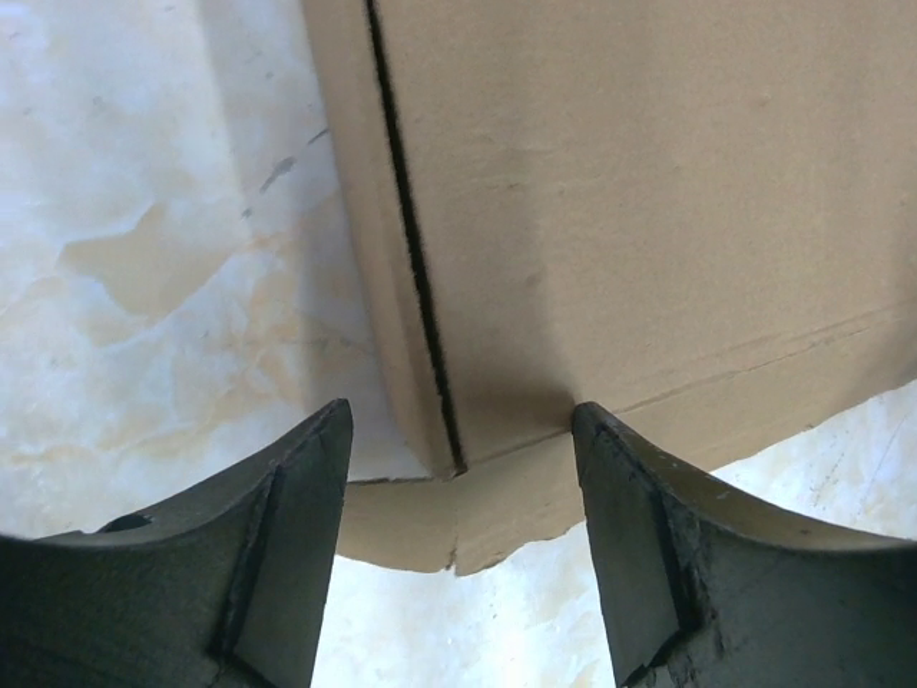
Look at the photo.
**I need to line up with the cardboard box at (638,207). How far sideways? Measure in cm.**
right by 4.8 cm

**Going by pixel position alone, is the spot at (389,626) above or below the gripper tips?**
below

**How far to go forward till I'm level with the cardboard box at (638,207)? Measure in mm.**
53 mm

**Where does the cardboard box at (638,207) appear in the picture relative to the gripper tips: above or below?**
above

